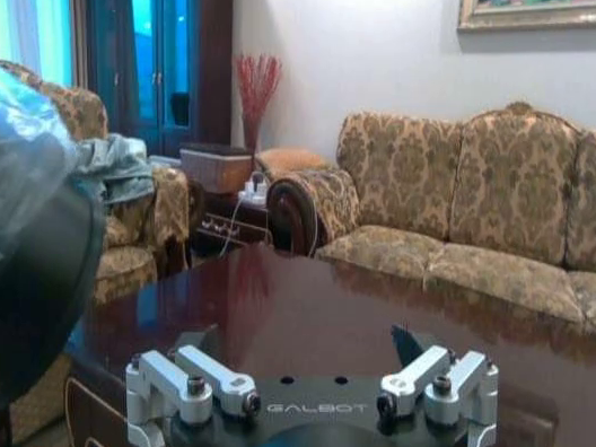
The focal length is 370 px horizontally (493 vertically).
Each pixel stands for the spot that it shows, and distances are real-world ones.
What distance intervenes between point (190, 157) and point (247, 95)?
70.0 cm

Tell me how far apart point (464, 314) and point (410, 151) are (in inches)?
48.79

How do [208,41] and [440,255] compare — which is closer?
[440,255]

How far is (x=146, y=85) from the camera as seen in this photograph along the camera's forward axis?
126.88 inches

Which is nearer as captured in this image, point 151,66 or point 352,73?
point 352,73

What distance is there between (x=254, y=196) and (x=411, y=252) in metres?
0.963

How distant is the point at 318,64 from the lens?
281.0 cm

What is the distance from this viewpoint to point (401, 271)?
1.676 metres

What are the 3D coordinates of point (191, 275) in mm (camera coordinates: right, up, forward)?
(-345, -127, 1178)

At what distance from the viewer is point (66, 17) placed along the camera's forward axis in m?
3.465

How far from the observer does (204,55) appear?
9.601 feet

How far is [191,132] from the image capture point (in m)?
3.007

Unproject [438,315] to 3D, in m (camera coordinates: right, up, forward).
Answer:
(0.414, -0.204, 1.100)

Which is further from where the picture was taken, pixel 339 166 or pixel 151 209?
pixel 339 166

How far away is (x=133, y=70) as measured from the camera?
3.295 meters

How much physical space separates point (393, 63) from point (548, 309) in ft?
5.184

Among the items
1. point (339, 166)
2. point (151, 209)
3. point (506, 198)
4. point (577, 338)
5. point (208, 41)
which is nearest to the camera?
point (577, 338)

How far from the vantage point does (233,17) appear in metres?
3.131

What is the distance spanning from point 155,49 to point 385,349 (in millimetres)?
2951

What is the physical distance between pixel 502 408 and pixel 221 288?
2.476 ft

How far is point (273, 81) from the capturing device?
2959 millimetres

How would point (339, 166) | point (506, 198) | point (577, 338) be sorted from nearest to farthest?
point (577, 338)
point (506, 198)
point (339, 166)

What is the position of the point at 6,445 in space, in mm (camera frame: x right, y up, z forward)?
(-950, -541, 1165)
